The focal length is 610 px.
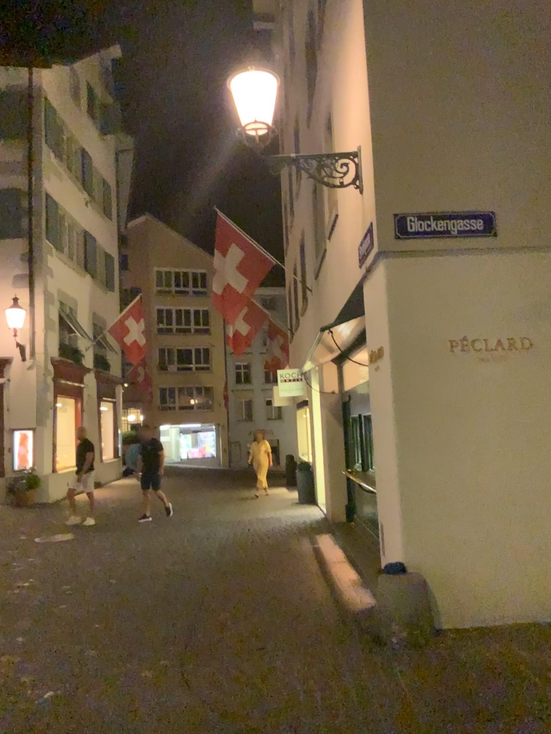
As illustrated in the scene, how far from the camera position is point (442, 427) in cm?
485

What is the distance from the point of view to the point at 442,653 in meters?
4.15

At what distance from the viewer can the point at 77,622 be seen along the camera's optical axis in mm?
4828

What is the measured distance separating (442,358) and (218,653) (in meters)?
2.78

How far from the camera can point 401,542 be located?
16.3 ft

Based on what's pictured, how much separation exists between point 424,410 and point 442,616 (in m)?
1.67

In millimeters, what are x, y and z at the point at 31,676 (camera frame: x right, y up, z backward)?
(-1594, -2088, -4023)

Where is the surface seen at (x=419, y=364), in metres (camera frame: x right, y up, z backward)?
(1.17, -0.04, -4.96)

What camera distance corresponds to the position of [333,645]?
4.31m

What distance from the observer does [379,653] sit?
164 inches

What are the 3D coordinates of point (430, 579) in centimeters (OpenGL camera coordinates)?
(125, -177, -492)

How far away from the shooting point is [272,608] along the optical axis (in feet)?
16.3

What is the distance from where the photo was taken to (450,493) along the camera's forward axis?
481 cm

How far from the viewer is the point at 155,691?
389cm
